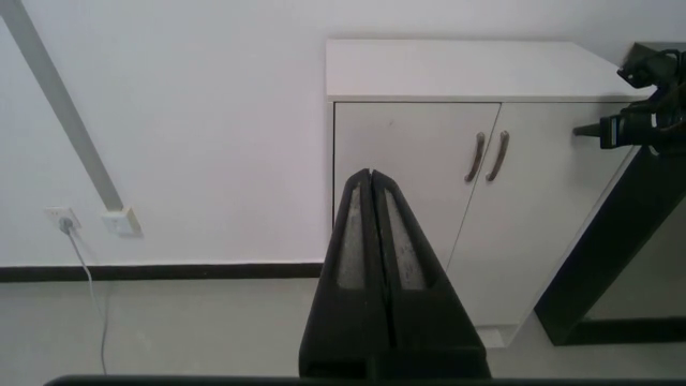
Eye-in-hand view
depth at point x=279, y=243:
116.3 cm
range to point x=387, y=27:
74.9 cm
depth to point x=455, y=97:
53.1 cm
camera range to point x=667, y=30:
78.5 cm
sensor-to-point x=291, y=330 distance:
112.2 cm
point x=76, y=214 z-depth:
104.8 cm
